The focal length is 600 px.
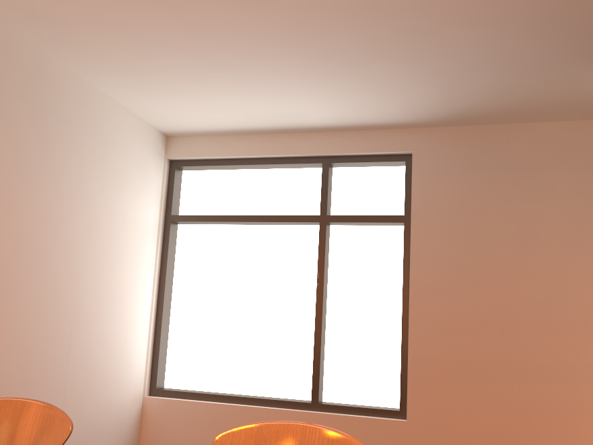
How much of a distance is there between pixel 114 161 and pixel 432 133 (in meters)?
2.64

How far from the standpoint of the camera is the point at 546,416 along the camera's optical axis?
14.5 feet

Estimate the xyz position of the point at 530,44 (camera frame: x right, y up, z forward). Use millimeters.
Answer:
(1383, 1052, 3535)

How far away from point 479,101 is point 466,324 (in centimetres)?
172

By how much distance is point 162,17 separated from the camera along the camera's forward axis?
11.3 feet

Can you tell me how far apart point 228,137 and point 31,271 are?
229 centimetres

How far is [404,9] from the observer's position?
3.23m

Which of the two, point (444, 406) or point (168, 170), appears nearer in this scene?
point (444, 406)

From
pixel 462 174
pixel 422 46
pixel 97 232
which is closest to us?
pixel 422 46

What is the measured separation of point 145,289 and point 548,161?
11.7 feet

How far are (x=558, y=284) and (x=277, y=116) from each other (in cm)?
259

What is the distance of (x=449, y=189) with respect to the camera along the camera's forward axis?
492cm

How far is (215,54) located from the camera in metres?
3.89

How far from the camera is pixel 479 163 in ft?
16.0

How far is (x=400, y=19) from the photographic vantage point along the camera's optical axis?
10.9 ft

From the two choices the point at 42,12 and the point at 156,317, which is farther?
the point at 156,317

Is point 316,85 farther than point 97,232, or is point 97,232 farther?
point 97,232

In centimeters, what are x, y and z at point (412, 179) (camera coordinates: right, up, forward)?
(97, 36, 502)

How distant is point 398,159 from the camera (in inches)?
203

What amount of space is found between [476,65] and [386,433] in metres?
2.86

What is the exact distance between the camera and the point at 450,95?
436cm

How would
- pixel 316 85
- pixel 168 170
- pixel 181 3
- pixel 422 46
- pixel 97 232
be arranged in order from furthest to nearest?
pixel 168 170 > pixel 97 232 > pixel 316 85 > pixel 422 46 > pixel 181 3

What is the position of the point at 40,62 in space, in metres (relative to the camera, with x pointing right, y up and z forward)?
(-1.69, 1.06, 3.96)
